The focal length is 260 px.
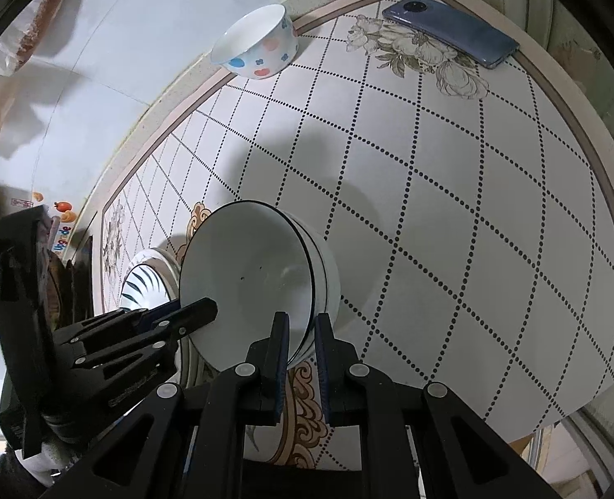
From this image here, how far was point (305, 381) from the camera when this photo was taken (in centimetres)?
20.3

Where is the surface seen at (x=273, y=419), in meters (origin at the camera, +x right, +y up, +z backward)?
(-0.009, -0.049, -0.062)

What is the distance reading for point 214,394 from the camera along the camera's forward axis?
0.06 metres

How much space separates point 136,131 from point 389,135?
48.0 cm

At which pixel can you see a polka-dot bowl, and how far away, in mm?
[257,44], 207 mm

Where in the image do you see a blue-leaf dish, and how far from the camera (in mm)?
[141,280], 295 mm

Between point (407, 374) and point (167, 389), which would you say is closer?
point (167, 389)

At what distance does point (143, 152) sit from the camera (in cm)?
42.6

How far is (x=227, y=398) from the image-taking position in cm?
6.1

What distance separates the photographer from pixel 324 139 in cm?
22.6

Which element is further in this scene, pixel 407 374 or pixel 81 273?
pixel 81 273

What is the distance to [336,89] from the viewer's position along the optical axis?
22.7 centimetres

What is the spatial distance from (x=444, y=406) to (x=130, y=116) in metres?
0.58

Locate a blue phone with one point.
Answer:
[450, 32]

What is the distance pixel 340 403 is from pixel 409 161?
0.18 metres

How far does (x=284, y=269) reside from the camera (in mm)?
179

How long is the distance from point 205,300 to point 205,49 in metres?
0.40

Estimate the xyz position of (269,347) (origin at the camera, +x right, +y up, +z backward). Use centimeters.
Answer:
(-1.4, -3.6, -8.9)

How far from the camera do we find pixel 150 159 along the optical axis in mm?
404

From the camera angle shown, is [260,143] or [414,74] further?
[260,143]
